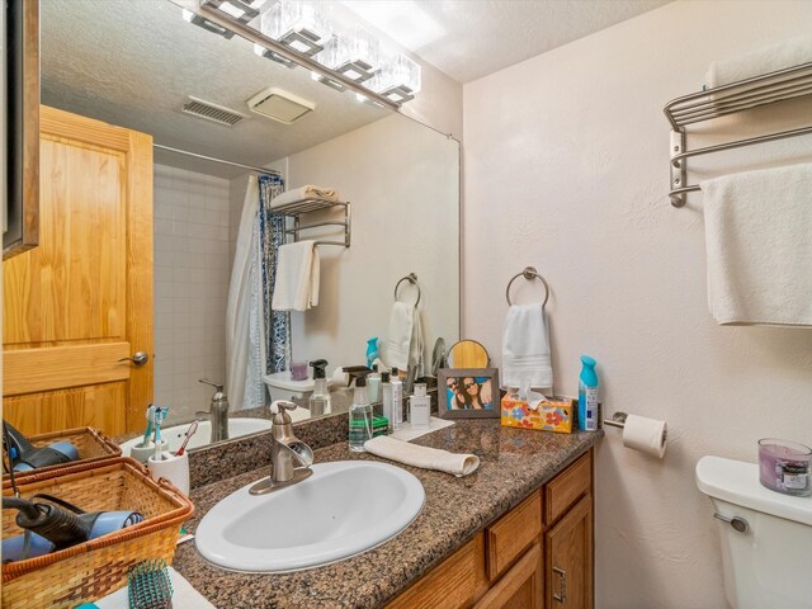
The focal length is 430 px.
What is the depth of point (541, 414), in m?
1.432
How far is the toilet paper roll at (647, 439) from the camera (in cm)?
131.2
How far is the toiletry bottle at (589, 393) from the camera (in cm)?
142.8
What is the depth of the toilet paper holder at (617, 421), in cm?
141.8
